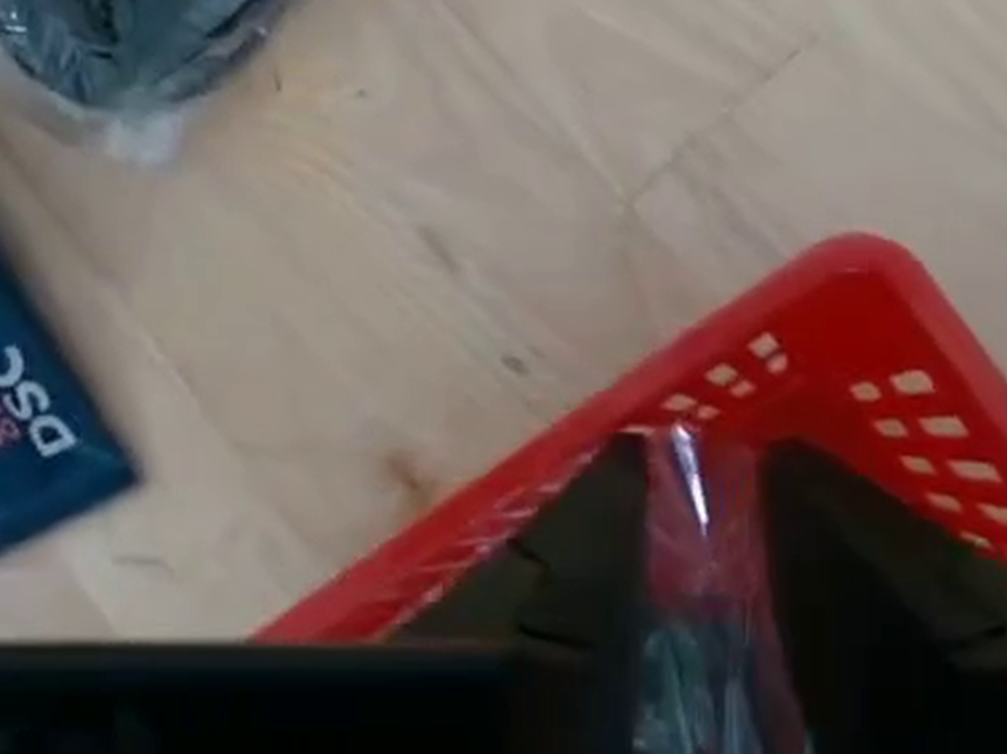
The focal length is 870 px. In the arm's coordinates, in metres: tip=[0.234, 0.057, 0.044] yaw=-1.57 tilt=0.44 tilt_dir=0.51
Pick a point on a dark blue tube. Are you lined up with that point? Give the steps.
Dark blue tube: at (17, 456)
Going straight down, the gripper lands at: (740, 431)
Gap right in the image ~ -0.146 m
Gap up in the image ~ -0.007 m
Image right, in the arm's axes = (cos(yaw), sin(yaw)) = (cos(-1.57), sin(-1.57)) = (0.001, -1.000)
Image up, in the arm's axes = (-sin(yaw), cos(yaw)) = (1.000, 0.001)
Move = gap right * image right + gap up * image up = -0.146 * (0.001, -1.000) + (-0.007) * (1.000, 0.001) = (-0.007, 0.146) m
New position = tip + move = (0.234, 0.057) + (-0.007, 0.146) = (0.227, 0.203) m
Distance to move = sqrt((-0.007)**2 + 0.146**2) = 0.146 m
Lined up (within 0.02 m)? 0.146 >= 0.02, so no
